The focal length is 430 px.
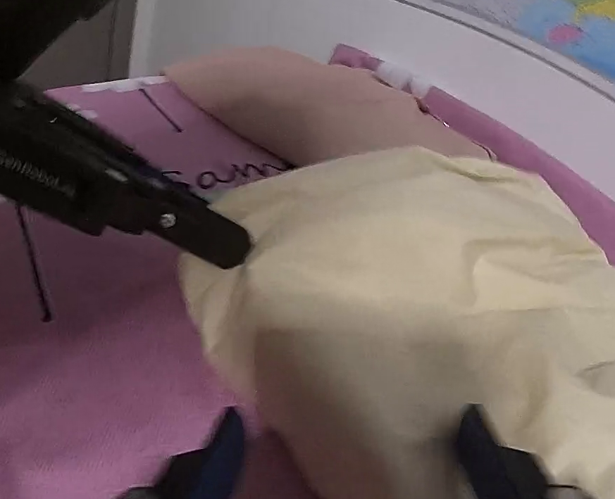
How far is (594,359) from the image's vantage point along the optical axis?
0.159 metres

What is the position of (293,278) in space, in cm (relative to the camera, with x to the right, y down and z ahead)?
(-0.5, 1.1, 15.9)

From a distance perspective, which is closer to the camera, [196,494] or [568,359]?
[196,494]

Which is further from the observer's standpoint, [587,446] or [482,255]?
[482,255]

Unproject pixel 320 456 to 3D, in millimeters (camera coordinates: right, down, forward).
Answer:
(3, 67, 129)

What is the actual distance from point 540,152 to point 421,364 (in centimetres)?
37.5

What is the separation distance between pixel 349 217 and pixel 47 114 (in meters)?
0.122

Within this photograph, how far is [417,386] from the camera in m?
0.131

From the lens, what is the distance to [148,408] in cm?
15.5

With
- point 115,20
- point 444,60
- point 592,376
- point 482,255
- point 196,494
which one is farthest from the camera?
point 115,20

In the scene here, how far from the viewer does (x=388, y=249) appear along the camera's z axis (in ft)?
0.564

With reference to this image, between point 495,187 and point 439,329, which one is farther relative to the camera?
point 495,187

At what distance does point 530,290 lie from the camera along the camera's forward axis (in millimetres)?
181

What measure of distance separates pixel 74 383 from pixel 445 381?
146mm

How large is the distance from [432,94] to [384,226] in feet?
1.315

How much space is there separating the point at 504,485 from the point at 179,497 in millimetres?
66

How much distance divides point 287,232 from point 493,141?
1.210ft

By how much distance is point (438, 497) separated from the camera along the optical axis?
9.8cm

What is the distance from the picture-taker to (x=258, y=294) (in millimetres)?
157

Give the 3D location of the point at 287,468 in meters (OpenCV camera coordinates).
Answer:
(-0.009, 0.078, 0.141)

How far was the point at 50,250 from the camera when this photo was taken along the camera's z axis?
206mm

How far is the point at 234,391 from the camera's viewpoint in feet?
0.544

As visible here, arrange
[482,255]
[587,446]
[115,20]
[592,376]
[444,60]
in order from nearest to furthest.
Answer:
[587,446]
[592,376]
[482,255]
[444,60]
[115,20]
